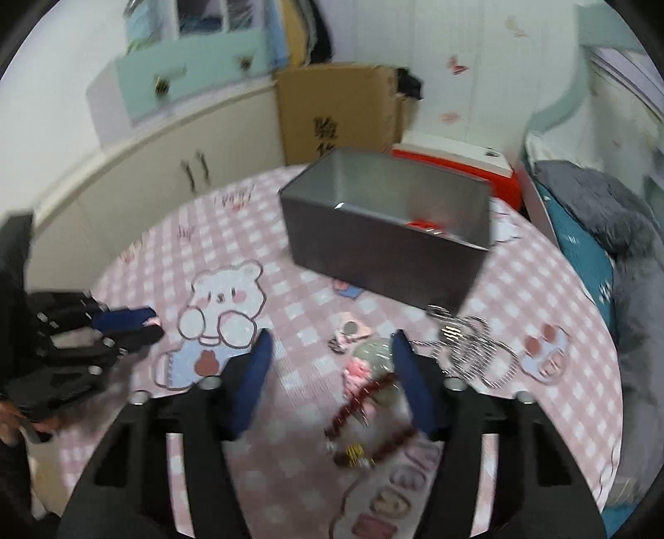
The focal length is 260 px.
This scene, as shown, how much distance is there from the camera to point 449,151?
3.832ft

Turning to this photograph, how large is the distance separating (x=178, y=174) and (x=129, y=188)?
0.586ft

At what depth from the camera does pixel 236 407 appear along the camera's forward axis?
0.070 m

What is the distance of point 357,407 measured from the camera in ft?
0.418

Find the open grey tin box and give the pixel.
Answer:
(373, 257)

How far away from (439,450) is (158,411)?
0.141 metres

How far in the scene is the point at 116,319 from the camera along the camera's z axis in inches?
5.81

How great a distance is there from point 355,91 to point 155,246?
2.870 feet

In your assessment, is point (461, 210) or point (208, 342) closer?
point (208, 342)

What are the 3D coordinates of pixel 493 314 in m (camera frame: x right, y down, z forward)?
(0.125, 0.034, 0.168)

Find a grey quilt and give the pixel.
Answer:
[601,232]

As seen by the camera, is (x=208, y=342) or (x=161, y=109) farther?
(x=161, y=109)

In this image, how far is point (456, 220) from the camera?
0.212 meters

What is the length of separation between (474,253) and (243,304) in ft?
0.537

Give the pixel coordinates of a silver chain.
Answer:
(468, 349)

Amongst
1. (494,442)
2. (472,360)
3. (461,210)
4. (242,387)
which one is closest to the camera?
(242,387)

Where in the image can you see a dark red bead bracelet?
(364, 393)

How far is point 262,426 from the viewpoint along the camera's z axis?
0.419 ft

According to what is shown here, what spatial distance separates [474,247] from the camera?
0.122 meters

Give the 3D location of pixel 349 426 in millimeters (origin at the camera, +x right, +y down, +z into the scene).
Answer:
(10, 89, 127)

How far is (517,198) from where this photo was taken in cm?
107.5

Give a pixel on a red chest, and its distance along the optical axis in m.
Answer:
[456, 162], 1.143 m
